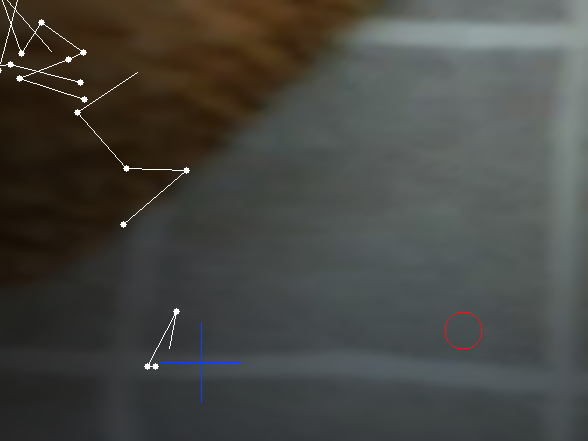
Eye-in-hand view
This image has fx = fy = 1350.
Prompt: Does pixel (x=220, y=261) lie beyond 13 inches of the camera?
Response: no

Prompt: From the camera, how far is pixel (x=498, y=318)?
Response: 5.8 inches

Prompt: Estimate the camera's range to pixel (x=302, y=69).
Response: 5.7 inches

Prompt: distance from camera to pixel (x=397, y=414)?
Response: 5.9 inches

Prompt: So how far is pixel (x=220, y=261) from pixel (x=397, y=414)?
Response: 1.0 inches

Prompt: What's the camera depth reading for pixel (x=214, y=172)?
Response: 6.1 inches

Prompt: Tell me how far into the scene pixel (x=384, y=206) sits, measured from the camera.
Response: 5.9 inches

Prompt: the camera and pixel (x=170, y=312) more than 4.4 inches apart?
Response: yes

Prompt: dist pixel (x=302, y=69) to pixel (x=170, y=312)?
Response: 1.3 inches

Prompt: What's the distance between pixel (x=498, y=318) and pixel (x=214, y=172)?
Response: 1.4 inches

